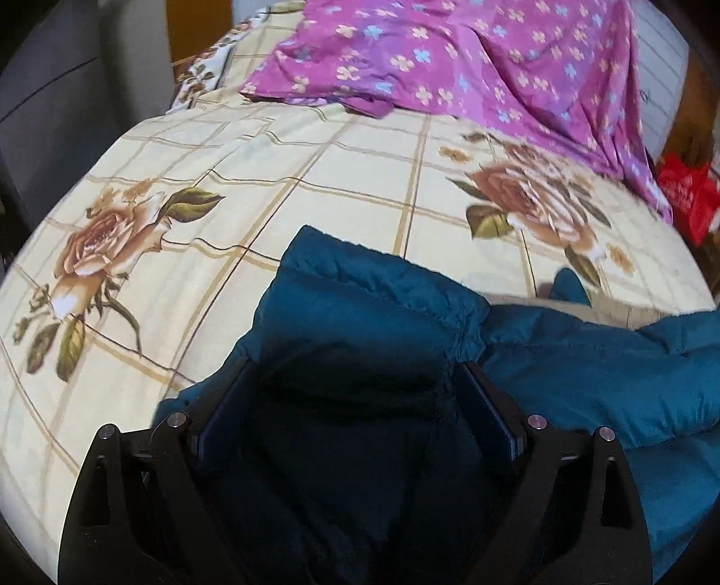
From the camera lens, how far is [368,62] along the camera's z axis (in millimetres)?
383

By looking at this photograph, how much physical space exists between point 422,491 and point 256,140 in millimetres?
374

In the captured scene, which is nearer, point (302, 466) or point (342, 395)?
point (302, 466)

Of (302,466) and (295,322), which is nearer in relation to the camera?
(302,466)

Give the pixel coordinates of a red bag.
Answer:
(688, 198)

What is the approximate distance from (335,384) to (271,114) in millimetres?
439

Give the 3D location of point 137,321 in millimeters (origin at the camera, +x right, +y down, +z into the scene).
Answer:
(-153, 18, 149)

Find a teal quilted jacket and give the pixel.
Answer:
(562, 360)

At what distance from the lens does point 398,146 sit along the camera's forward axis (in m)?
0.306

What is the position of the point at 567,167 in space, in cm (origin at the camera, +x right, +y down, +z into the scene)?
(39.5, -23.9, 36.6)

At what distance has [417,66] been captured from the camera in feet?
1.291

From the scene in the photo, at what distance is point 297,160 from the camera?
0.269 m

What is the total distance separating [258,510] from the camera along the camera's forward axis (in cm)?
7.9

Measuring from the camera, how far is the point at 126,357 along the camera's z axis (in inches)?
5.24

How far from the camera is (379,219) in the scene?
0.708 ft

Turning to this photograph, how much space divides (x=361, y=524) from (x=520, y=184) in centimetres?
36.6

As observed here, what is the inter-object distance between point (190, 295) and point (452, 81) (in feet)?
2.011

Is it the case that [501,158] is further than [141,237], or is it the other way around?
[501,158]

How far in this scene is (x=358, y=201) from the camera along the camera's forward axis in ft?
0.751

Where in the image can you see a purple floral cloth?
[473, 59]
